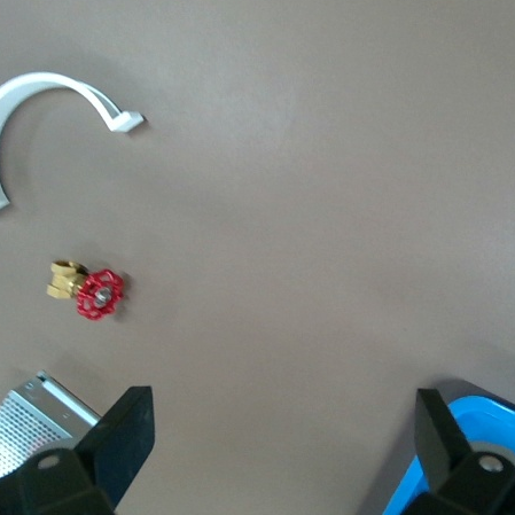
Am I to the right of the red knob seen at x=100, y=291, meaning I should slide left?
Yes.

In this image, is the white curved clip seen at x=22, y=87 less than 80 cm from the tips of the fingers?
Yes.

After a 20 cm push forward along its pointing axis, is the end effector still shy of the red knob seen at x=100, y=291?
Yes.

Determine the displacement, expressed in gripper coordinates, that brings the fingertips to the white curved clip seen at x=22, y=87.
Left by 27.7 cm, up by 19.3 cm, forward by 28.8 cm.

